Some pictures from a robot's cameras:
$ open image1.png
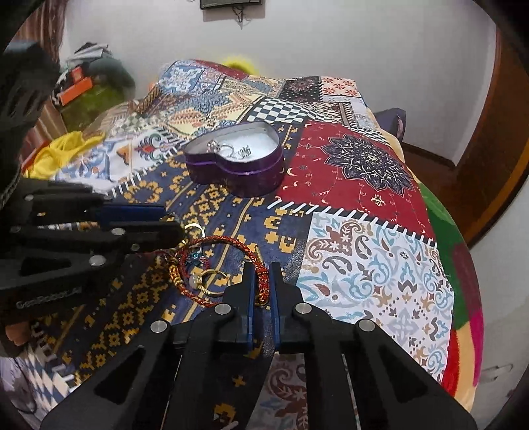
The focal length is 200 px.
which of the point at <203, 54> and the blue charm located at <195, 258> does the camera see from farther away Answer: the point at <203, 54>
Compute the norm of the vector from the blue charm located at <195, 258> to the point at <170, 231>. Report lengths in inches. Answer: about 1.1in
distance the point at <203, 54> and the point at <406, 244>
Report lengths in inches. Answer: about 61.6in
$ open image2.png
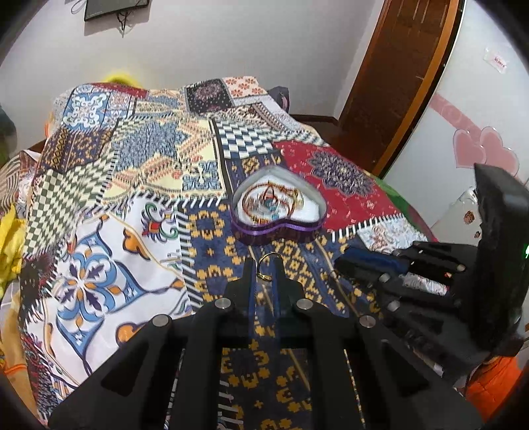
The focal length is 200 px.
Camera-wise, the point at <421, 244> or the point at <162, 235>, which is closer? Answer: the point at <421, 244>
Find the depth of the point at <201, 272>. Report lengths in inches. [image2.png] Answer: about 6.7in
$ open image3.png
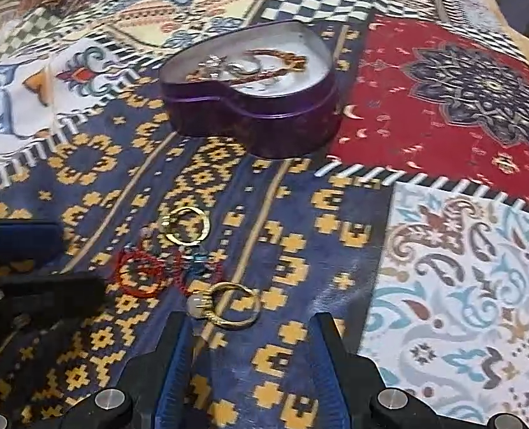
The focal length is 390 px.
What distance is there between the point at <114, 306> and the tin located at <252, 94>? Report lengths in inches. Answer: about 4.3in
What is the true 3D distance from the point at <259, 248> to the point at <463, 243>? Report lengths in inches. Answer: about 3.2in
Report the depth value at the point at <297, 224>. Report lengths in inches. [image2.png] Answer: about 7.6in
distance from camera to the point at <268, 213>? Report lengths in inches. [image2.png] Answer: about 8.0in
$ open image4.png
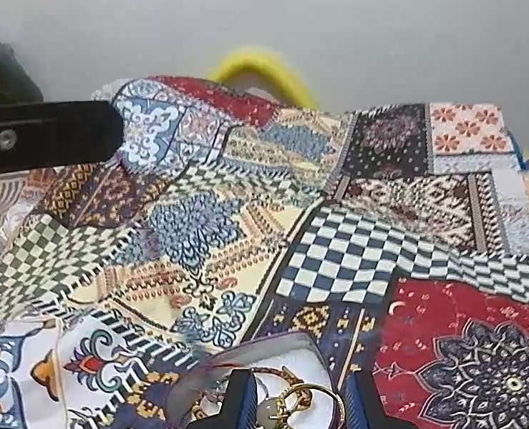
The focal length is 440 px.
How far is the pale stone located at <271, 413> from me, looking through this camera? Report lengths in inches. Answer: about 8.6in
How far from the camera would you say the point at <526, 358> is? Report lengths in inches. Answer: about 9.3in
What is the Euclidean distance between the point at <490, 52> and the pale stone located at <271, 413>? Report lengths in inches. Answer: about 54.2in
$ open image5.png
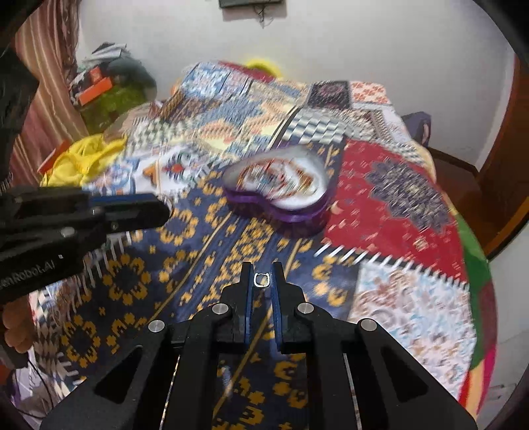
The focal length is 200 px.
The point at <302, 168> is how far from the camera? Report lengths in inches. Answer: about 7.5in
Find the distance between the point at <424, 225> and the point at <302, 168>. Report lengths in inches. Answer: about 5.3in
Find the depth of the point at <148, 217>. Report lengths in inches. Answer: about 4.4in
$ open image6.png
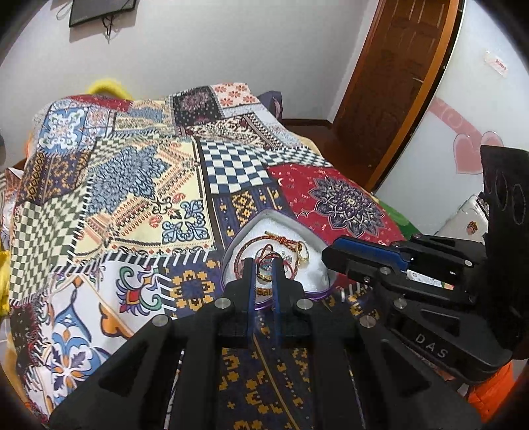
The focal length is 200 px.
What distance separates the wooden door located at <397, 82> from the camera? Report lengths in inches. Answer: about 44.0in
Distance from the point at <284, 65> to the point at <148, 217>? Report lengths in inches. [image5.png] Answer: about 55.1in
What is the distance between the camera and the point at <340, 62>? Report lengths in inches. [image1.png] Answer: about 38.2in
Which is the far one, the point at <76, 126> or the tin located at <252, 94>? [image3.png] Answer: the point at <76, 126>
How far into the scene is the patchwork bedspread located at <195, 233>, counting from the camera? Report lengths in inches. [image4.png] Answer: about 15.3in
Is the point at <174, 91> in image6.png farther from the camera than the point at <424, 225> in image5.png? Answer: yes
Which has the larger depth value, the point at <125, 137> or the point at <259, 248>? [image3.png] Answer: the point at <125, 137>
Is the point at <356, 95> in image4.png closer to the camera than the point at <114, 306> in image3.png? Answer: no
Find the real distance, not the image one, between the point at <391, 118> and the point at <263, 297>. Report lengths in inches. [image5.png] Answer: about 21.7in
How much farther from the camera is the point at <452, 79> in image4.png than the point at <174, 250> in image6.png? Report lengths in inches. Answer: 43.7in
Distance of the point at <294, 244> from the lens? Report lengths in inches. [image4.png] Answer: about 14.7in
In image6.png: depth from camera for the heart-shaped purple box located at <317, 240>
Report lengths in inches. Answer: about 7.2in
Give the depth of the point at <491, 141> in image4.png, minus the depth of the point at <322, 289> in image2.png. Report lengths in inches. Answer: 17.4in
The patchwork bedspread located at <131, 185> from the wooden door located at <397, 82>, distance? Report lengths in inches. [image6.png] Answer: about 71.8in
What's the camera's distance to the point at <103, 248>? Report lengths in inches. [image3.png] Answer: about 6.5in
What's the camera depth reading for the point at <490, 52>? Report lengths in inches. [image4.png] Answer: about 47.8in
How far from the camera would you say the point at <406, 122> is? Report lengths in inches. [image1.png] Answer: about 46.0in
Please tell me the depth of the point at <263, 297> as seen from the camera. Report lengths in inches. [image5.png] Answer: about 5.2in
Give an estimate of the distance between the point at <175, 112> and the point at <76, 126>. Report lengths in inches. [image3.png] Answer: about 2.7in
